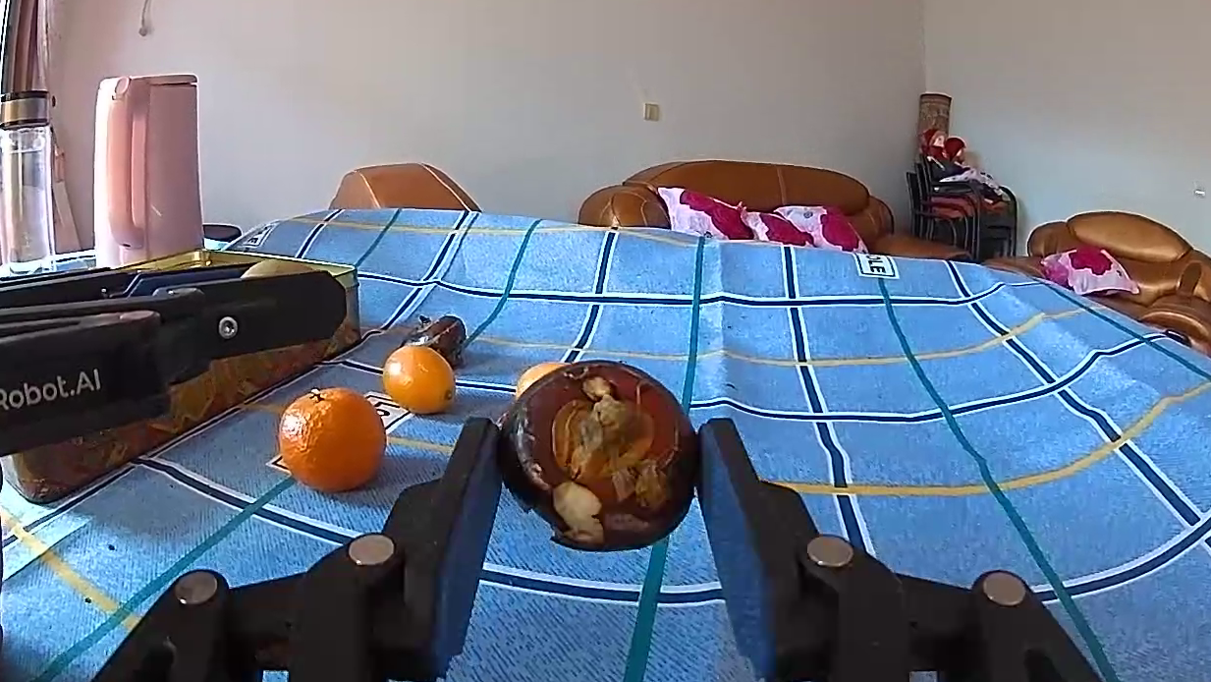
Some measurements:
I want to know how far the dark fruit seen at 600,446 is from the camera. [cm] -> 10.7 cm.
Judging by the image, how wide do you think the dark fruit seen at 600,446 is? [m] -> 0.037 m.
